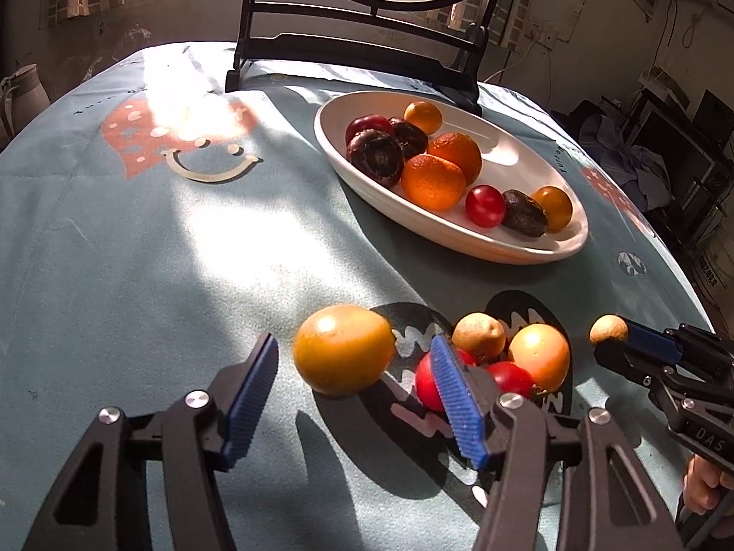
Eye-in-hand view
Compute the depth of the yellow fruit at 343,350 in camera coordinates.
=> Its depth is about 11.5 cm.
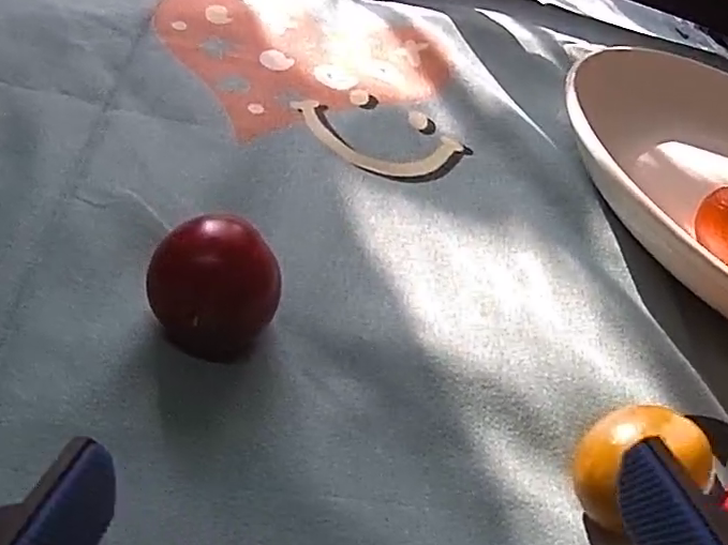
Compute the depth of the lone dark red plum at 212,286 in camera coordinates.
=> Its depth is about 17.9 cm.
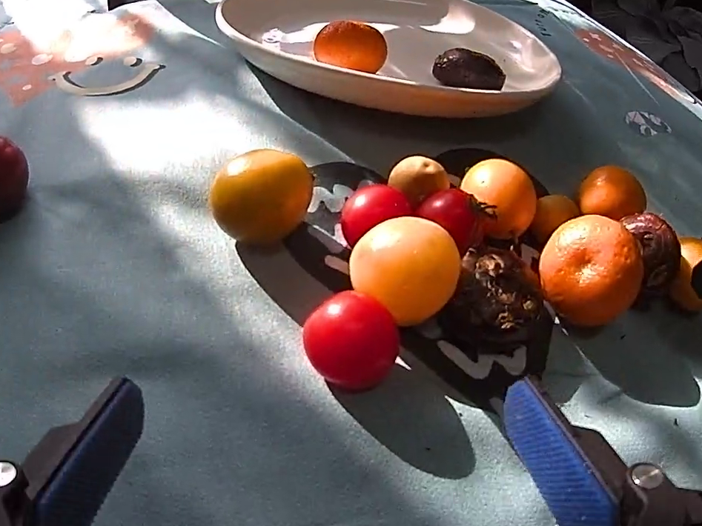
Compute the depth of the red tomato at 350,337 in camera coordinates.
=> Its depth is about 13.7 cm.
